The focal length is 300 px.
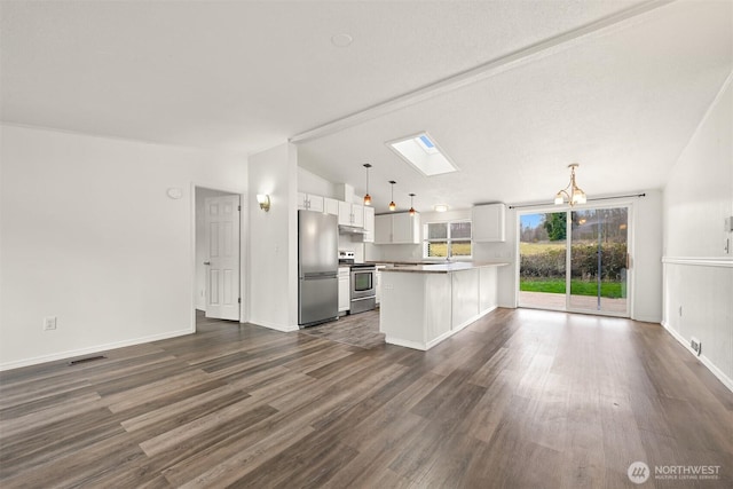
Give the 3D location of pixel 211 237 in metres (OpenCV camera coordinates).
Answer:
(-2.60, -0.12, 5.06)

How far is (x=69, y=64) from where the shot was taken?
2273 mm

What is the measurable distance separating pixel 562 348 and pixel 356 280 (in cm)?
328

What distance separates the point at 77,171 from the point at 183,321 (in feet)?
7.06

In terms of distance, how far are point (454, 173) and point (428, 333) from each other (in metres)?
2.94

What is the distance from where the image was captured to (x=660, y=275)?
5070 mm

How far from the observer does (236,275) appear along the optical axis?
4836 millimetres

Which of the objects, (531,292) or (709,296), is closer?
(709,296)

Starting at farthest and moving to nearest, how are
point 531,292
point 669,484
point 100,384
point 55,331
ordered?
point 531,292 → point 55,331 → point 100,384 → point 669,484

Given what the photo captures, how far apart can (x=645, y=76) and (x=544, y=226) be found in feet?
13.0

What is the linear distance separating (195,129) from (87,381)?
9.13 ft

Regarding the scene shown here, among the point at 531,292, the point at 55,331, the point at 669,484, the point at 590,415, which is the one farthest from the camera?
the point at 531,292

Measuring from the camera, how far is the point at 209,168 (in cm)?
443

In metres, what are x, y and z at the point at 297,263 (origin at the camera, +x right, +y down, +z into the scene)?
(-1.02, 0.29, 4.45)

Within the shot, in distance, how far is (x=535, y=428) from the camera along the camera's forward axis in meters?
1.92

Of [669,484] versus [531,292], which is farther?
[531,292]

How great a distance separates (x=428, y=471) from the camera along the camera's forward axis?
1542mm

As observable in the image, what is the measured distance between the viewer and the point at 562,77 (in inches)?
108

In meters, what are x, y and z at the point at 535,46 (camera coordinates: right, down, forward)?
(1.30, -1.53, 2.32)

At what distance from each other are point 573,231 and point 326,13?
5.95m

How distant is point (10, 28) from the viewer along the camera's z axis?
6.24ft

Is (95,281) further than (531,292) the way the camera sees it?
No

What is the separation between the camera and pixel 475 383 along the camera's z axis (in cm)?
262
